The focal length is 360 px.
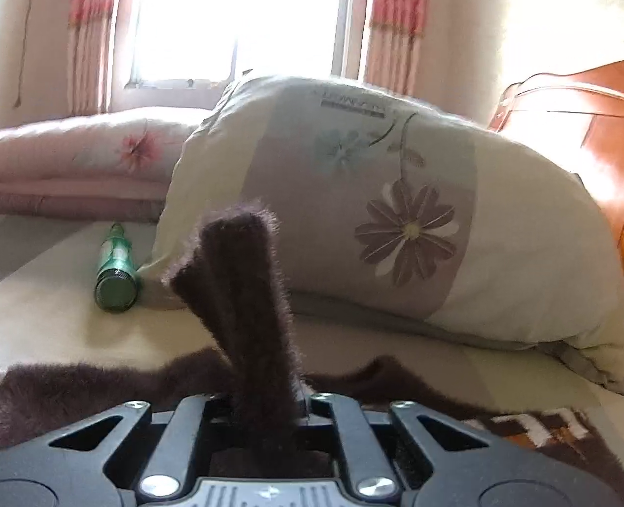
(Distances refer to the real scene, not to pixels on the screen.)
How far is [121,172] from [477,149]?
577mm

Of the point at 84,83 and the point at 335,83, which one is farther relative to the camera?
the point at 84,83

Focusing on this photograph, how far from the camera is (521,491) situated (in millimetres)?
49

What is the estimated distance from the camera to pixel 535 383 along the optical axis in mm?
355

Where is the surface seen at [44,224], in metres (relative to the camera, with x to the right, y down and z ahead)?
(-0.524, -0.075, 0.583)

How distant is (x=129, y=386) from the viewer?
23.0cm

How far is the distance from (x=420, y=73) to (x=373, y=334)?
88.33 inches

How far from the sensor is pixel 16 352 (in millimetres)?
257

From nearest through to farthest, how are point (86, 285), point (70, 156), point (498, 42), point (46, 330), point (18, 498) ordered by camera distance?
point (18, 498), point (46, 330), point (86, 285), point (70, 156), point (498, 42)

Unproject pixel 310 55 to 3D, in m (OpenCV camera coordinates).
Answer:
(0.024, -1.307, 2.168)

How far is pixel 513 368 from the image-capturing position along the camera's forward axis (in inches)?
14.92

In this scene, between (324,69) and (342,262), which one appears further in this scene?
(324,69)

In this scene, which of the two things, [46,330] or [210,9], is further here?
[210,9]

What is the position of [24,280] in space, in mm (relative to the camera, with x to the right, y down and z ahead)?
(-384, 24, 382)

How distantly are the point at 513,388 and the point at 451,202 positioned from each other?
0.221 m

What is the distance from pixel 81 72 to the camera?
1.910 m

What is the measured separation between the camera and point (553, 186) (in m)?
0.428

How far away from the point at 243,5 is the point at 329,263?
2376 millimetres

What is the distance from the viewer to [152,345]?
316 millimetres

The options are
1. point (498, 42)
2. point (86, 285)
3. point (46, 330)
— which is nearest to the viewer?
point (46, 330)

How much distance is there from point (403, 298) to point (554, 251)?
219mm

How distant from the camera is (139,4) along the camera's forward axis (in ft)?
6.294

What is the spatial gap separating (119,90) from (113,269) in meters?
2.322
